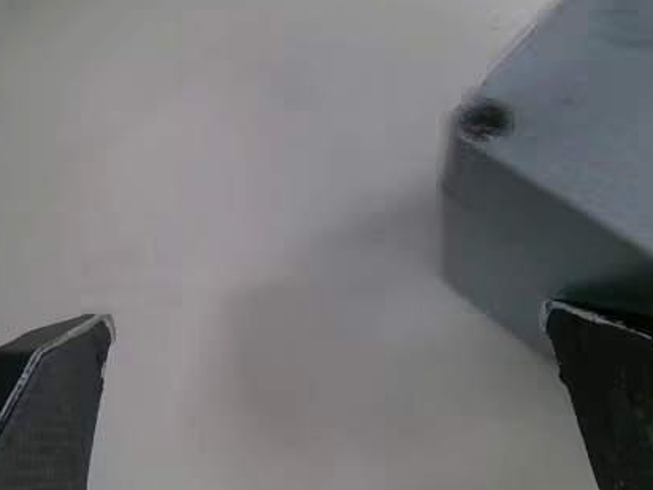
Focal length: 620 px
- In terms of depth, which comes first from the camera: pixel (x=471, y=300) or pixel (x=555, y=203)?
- Pixel (x=555, y=203) is closest.
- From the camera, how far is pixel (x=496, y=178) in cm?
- 9.5 cm, roughly.
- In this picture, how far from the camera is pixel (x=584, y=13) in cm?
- 9.8 cm from the camera.
